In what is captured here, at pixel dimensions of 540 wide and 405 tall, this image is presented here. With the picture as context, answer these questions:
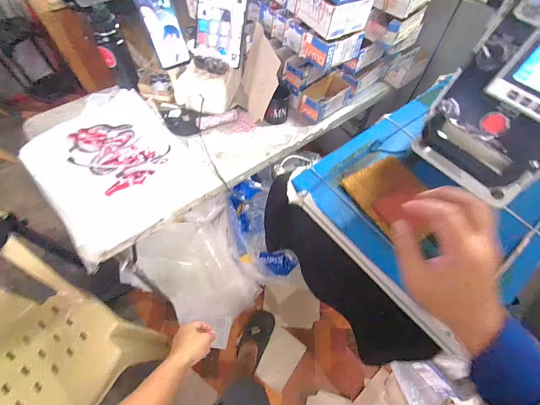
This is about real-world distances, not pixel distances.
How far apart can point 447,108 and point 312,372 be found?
47.77 inches

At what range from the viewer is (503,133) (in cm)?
34.1

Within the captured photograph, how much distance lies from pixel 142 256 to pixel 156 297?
21.1cm

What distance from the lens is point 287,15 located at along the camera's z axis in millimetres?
834

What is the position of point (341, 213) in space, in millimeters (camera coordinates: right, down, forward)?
(135, 22, 512)

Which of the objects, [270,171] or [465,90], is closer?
[465,90]

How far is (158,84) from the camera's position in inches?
37.29

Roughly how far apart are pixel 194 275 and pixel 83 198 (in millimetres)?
763

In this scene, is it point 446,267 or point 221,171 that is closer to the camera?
point 446,267

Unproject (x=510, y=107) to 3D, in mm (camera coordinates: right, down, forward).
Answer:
(289, -114, 328)

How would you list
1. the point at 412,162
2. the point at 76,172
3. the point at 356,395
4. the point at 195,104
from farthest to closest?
the point at 356,395 → the point at 195,104 → the point at 76,172 → the point at 412,162

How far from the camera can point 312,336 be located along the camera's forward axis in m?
1.27

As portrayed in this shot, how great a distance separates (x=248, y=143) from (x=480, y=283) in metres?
0.74

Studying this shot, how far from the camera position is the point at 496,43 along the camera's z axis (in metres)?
0.32

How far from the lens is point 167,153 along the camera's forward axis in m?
0.83

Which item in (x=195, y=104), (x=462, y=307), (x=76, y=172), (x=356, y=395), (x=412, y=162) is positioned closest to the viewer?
(x=462, y=307)

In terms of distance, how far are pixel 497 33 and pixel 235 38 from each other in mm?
767

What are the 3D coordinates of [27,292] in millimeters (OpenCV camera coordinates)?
(-803, 298, 903)

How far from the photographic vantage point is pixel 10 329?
875 millimetres

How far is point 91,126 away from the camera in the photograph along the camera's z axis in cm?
89.6

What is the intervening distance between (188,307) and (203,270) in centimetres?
19.2

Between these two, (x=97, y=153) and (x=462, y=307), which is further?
(x=97, y=153)

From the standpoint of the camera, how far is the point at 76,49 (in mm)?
1782
